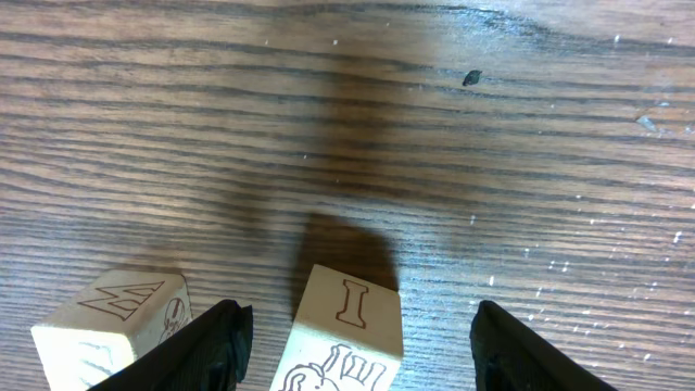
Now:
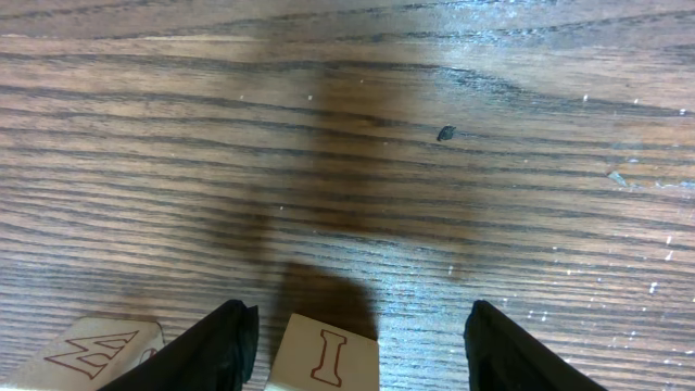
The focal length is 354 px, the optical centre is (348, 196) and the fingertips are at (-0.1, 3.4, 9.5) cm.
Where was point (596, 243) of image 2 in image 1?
[621, 192]
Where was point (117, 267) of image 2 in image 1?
[143, 219]
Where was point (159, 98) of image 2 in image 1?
[183, 45]
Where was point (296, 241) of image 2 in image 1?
[318, 191]
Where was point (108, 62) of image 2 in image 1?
[132, 8]
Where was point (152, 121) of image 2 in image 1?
[177, 69]
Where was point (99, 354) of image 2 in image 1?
[129, 300]
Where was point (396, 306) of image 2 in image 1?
[418, 257]
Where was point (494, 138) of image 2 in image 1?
[521, 82]
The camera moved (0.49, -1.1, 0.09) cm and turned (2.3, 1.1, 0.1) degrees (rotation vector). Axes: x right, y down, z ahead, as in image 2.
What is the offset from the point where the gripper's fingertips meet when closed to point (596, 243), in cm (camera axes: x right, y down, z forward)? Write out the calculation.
In image 1: (621, 192)
Lens distortion: small
With the camera's turn undone = (621, 192) rotated by (-2.3, -1.1, -0.1) degrees = (610, 206)
Shift in y = 206 − 243 = -37 px
Pixels from centre = 206 − 196 = 10 px
Depth = (focal length × move down − pixels from centre × move ahead) ÷ shift = (354 × (-1.1) − 10 × 0.09) ÷ (-37) = (-389.4 − 0.9) ÷ (-37) = -390.3 ÷ (-37) = 10.5 cm
Right of the camera = (x − centre x) × depth ÷ focal length = (596 − 348) × 10.5 ÷ 354 = 7.4 cm
Down from the camera = (y − centre y) × depth ÷ focal length = (243 − 196) × 10.5 ÷ 354 = 1.4 cm
Offset = (right, down, depth) − fingertips = (7.4, 1.4, 10.5) − (-0.1, 3.4, 9.5) = (7.5, -2.0, 1.0) cm
Between the fingers? no
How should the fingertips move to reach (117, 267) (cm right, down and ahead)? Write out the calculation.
In image 1: (143, 219)
Lens distortion: small
With the camera's turn undone = (143, 219) rotated by (-2.3, -1.1, -0.1) degrees = (133, 234)
Shift in y = 234 − 267 = -33 px
Pixels from centre = 234 − 196 = 38 px
Depth = (focal length × move down − pixels from centre × move ahead) ÷ shift = (354 × (-1.1) − 38 × 0.09) ÷ (-33) = (-389.4 − 3.42) ÷ (-33) = -392.82 ÷ (-33) = 11.9 cm
Right of the camera = (x − centre x) × depth ÷ focal length = (117 − 348) × 11.9 ÷ 354 = -7.8 cm
Down from the camera = (y − centre y) × depth ÷ focal length = (267 − 196) × 11.9 ÷ 354 = 2.4 cm
Offset = (right, down, depth) − fingertips = (-7.8, 2.4, 11.9) − (-0.1, 3.4, 9.5) = (-7.7, -1.0, 2.4) cm
Between the fingers? no
